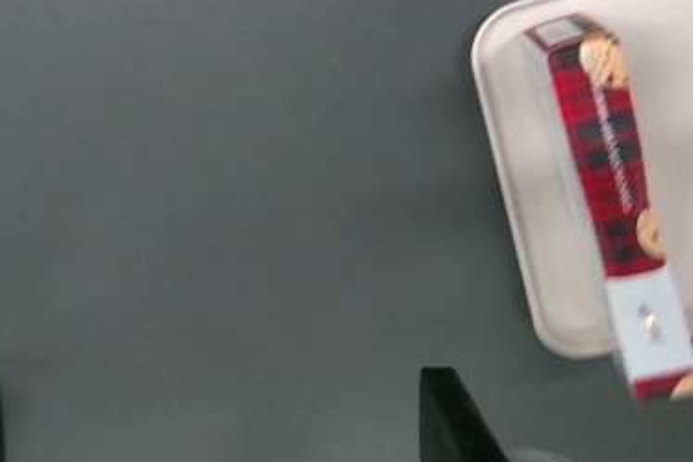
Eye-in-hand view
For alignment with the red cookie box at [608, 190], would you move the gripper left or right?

The red cookie box at [608, 190]? right.

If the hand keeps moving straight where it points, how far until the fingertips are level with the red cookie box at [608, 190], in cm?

23 centimetres.

